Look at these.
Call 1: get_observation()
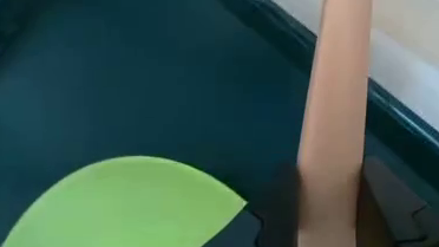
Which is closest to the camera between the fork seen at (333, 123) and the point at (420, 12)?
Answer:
the fork seen at (333, 123)
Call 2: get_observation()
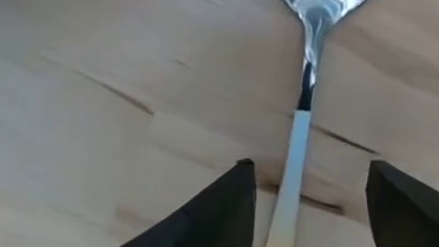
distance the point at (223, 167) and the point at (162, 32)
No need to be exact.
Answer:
0.04 m
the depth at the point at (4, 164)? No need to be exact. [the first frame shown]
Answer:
0.34 m
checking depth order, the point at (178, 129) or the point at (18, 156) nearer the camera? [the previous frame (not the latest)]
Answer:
the point at (178, 129)
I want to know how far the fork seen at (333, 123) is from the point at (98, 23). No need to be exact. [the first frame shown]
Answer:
0.28 m
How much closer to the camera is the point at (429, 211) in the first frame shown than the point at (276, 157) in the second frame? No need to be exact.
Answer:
0.04 m
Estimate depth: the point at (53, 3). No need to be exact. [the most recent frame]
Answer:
0.11 m
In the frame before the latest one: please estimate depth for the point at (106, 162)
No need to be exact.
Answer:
0.27 m
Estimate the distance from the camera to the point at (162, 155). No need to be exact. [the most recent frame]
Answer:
0.12 m
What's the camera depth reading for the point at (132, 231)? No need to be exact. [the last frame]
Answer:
0.12 m
